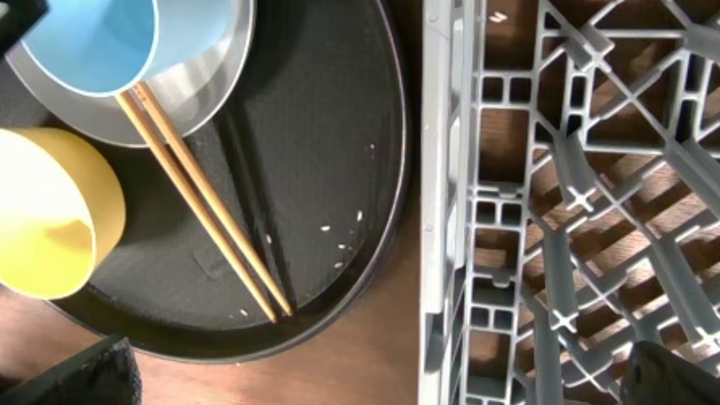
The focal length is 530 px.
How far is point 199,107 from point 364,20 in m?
0.116

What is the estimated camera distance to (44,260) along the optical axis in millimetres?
387

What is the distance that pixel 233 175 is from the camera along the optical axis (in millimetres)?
342

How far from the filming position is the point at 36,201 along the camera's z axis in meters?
0.393

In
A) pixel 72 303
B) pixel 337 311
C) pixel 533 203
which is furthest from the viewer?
pixel 72 303

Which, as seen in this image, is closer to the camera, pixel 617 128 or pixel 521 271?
pixel 617 128

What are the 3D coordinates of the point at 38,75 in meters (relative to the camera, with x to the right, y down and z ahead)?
(-0.208, -0.082, 0.337)

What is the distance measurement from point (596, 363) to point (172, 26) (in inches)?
11.16

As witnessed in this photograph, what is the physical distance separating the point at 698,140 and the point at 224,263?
29.4cm

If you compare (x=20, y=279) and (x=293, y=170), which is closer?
(x=293, y=170)

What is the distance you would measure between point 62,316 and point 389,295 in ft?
0.946

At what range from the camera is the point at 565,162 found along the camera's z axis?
222 millimetres

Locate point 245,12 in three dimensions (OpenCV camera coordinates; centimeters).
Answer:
(-6.3, -10.4, 28.4)

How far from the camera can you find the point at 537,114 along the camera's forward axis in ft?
0.849

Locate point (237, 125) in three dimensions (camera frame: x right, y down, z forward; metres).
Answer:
(-0.076, -0.048, 0.327)

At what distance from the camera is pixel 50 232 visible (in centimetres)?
39.7

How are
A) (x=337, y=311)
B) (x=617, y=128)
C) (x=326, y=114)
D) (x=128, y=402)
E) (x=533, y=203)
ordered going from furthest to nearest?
(x=337, y=311) → (x=326, y=114) → (x=533, y=203) → (x=617, y=128) → (x=128, y=402)

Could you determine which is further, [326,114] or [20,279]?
[20,279]

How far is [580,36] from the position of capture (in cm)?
23.8

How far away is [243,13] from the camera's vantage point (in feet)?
0.939

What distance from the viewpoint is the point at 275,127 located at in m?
0.320

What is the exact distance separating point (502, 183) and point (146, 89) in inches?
8.16

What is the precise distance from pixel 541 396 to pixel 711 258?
0.404 ft
